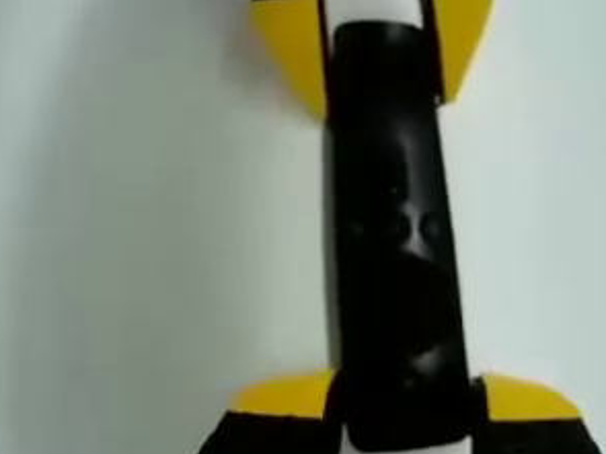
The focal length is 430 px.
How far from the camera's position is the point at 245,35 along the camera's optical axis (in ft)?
0.592

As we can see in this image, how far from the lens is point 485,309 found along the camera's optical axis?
0.472ft

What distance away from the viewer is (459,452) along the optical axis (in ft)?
0.429

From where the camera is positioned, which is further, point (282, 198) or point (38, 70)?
point (38, 70)

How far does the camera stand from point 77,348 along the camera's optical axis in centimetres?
14.7

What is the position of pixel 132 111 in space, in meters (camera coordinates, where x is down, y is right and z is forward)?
(-0.046, -0.075, 0.172)

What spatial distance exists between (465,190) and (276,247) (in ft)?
0.241

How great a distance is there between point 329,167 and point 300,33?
51 mm

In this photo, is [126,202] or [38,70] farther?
[38,70]

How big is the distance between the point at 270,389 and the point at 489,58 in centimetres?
16.3

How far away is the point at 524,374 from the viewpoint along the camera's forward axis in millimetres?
136

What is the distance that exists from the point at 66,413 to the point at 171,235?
0.279ft

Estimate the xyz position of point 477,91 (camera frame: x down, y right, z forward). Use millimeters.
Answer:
(-57, 73, 167)

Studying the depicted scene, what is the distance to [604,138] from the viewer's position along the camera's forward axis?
0.517 feet

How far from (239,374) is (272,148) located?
3.29 inches

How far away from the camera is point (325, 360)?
0.143 m

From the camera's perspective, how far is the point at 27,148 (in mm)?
170

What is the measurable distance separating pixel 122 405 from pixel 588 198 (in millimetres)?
200

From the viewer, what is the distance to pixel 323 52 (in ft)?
0.457

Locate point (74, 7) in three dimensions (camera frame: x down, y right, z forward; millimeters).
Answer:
(-110, -132, 193)
